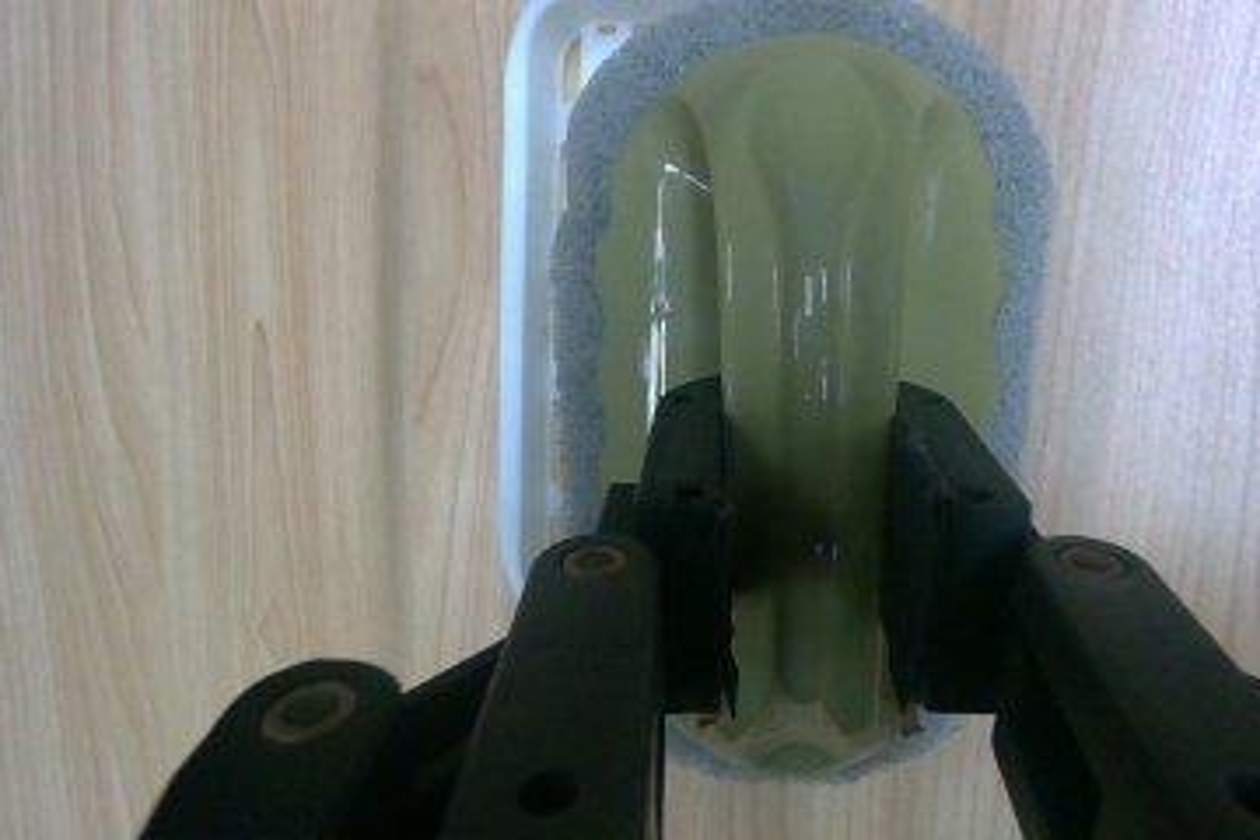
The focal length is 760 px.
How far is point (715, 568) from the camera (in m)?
0.08
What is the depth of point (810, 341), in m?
0.09
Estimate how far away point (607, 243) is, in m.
0.12
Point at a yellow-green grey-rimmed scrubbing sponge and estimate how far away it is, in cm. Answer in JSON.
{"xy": [670, 64], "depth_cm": 11.4}
